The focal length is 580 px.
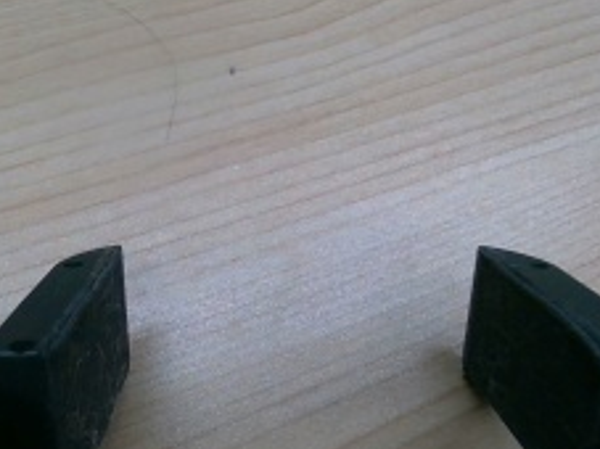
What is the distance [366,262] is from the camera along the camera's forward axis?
0.490 feet

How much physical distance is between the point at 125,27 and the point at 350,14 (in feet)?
0.247

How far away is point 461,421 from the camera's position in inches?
5.13

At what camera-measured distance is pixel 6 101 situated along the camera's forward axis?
16.0 cm

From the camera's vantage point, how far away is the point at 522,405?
91mm

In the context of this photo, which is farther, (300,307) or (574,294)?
(300,307)

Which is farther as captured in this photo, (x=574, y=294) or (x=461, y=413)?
(x=461, y=413)

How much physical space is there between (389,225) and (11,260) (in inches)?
3.79

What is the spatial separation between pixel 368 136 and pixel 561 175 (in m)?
0.055

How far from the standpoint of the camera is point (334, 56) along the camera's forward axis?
188 millimetres

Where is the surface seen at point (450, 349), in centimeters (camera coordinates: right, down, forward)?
(3.6, 3.0, 14.0)

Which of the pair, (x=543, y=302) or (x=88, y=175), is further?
(x=88, y=175)

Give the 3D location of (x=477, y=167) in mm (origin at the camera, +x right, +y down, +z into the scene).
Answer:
(49, -16, 169)

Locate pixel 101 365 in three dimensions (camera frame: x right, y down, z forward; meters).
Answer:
(-0.029, 0.021, 0.081)

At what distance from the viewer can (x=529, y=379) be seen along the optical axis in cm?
9.0

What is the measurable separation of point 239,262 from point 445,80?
0.092 meters

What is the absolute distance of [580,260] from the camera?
155 mm

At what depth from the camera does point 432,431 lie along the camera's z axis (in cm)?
12.7

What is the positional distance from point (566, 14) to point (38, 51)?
17.7 cm

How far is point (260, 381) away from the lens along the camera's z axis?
12.6cm

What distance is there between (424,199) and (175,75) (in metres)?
0.083
